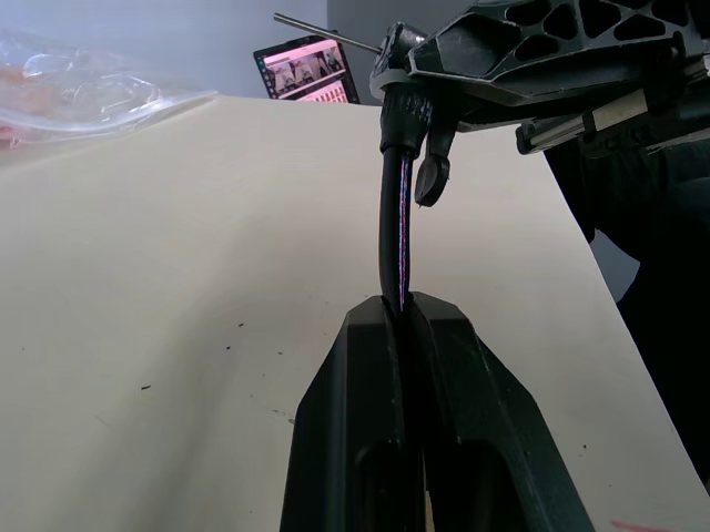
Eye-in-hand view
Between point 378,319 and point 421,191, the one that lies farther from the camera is point 421,191.
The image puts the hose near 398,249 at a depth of 0.09 m.
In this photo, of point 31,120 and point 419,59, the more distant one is point 31,120.
